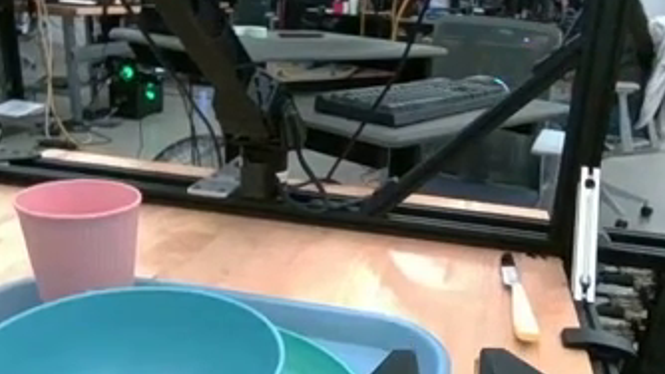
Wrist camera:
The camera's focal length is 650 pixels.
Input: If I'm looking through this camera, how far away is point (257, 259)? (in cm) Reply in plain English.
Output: The camera depth at point (257, 259) is 65.9 cm.
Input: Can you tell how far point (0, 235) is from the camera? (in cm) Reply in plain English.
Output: Point (0, 235) lies at roughly 68.1 cm from the camera.
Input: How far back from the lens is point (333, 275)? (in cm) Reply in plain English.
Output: From the viewpoint of this photo, point (333, 275) is 63.0 cm away.
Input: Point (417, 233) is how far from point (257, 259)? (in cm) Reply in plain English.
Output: The actual distance between point (257, 259) and point (417, 233) is close to 19.0 cm.
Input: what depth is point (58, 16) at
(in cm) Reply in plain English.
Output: The distance from the camera to point (58, 16) is 455.3 cm.
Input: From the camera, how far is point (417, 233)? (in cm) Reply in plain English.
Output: The distance between the lens and point (417, 233) is 73.6 cm.
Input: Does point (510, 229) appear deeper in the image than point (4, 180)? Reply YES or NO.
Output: NO.
